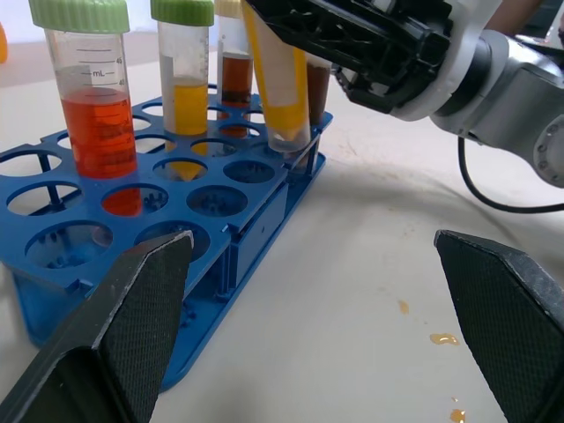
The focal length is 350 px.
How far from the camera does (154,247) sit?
8.0cm

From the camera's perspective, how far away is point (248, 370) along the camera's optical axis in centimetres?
14.0

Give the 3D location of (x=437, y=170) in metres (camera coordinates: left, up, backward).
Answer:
(-0.149, 0.040, -0.331)

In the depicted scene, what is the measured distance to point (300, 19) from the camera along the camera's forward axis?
0.150m

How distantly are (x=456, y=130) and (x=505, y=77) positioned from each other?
0.038 meters

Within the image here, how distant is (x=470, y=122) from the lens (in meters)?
0.210

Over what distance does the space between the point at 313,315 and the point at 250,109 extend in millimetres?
177

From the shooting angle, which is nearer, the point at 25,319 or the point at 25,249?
the point at 25,249

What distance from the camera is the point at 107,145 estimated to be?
0.159 metres

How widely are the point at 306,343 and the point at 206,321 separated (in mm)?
45

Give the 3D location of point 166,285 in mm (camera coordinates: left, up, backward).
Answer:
(27, -17, -82)

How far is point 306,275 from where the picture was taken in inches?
7.52

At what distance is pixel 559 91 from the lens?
192 millimetres

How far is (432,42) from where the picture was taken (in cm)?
16.4

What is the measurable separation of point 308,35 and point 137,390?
0.148 meters

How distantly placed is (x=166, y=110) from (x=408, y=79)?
14.3cm

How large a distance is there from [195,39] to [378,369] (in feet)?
0.626

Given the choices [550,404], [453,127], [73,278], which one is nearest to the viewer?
[550,404]

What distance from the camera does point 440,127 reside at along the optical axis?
0.221 m

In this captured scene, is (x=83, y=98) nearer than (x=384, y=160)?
Yes

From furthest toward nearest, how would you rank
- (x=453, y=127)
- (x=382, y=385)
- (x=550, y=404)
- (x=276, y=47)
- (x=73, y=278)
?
1. (x=453, y=127)
2. (x=276, y=47)
3. (x=382, y=385)
4. (x=73, y=278)
5. (x=550, y=404)

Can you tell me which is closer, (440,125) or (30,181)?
(30,181)

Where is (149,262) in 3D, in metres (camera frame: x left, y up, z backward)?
(0.028, -0.010, -0.074)
